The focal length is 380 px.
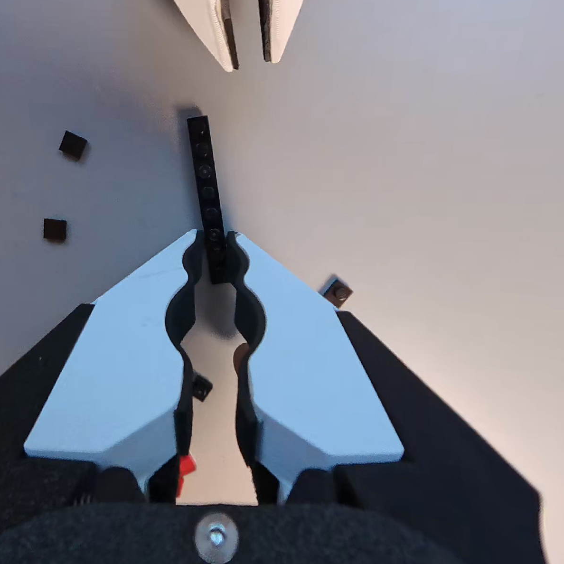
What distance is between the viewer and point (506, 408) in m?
0.186

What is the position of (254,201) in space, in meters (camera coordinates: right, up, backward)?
(-0.013, 0.033, -0.152)

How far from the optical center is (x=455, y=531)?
2.36 inches

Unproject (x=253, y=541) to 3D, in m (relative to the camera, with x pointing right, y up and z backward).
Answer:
(-0.004, -0.033, -0.051)

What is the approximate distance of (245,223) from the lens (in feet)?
0.503

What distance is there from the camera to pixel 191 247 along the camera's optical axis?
0.119m

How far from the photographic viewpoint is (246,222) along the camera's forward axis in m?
0.153

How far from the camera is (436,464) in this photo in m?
0.068

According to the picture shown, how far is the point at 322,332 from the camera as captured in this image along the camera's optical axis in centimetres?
9.1

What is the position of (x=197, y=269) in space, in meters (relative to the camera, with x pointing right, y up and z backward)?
(-0.029, 0.004, -0.119)

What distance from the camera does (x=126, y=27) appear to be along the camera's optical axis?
0.433 feet

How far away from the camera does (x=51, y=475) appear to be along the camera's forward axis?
0.056 metres
